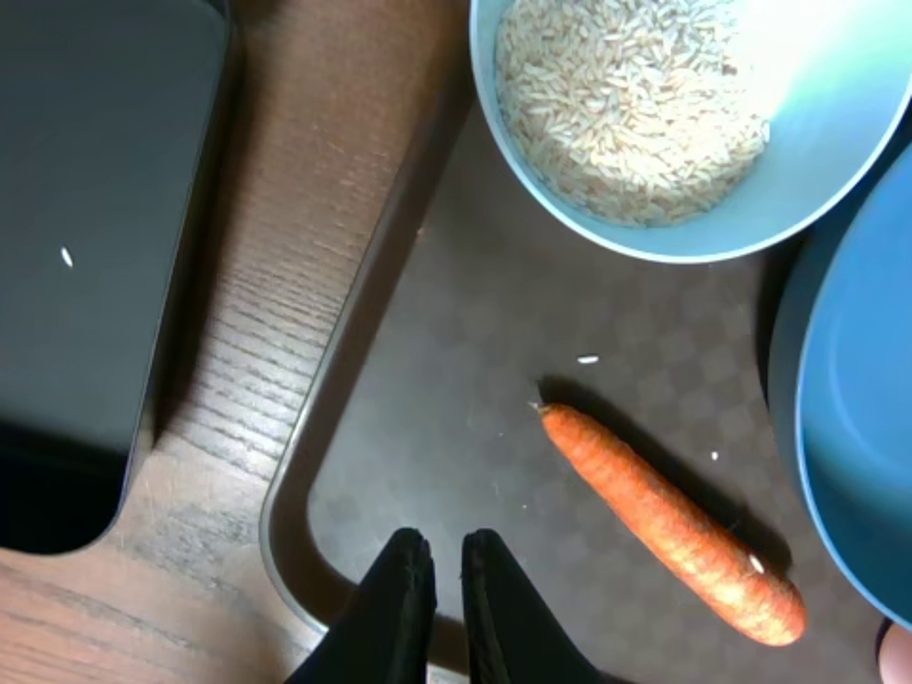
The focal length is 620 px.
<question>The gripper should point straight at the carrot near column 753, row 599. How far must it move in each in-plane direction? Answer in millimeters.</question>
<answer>112 right; 105 down</answer>
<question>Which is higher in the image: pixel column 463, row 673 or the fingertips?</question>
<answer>The fingertips</answer>
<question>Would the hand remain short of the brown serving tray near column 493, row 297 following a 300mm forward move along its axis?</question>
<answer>No</answer>
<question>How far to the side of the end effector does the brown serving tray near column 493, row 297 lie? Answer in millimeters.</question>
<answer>19 right</answer>
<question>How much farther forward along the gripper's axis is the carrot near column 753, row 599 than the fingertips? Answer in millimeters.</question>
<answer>85</answer>
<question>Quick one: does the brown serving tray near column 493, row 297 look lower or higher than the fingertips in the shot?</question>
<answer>Higher</answer>
